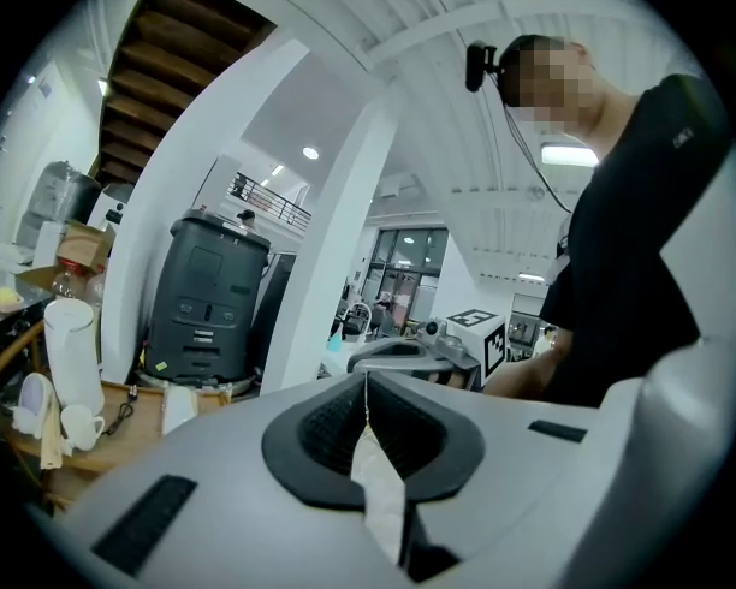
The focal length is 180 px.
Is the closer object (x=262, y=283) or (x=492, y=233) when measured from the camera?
(x=262, y=283)

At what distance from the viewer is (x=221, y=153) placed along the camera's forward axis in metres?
1.355

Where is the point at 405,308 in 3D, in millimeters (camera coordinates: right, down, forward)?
(1393, 511, 6568)

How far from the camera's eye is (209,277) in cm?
74.4

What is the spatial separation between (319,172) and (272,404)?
18.422 feet

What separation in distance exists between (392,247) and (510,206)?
5109 mm

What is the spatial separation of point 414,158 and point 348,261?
5.716 feet

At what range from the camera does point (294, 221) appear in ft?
19.716

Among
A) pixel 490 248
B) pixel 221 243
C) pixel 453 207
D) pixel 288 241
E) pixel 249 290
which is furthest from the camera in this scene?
pixel 288 241

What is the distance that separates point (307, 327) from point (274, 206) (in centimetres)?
641.6

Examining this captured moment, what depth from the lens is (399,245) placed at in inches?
278.55

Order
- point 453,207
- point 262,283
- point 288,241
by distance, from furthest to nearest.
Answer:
point 288,241
point 453,207
point 262,283

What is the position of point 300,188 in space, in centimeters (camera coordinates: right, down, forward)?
(-226.2, -354.8, 527.1)

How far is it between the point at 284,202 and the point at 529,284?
27.647 ft

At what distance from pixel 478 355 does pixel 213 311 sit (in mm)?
1115

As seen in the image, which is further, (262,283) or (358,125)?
(262,283)

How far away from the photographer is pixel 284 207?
5.637 metres

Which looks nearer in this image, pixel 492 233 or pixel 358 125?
pixel 358 125

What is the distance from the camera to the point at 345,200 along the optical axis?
882 mm

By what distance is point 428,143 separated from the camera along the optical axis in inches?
60.96

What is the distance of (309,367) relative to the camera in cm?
90.6

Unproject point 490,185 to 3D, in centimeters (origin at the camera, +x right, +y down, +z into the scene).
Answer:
(157.6, -138.8, 185.0)

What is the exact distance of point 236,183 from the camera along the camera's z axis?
4479 mm
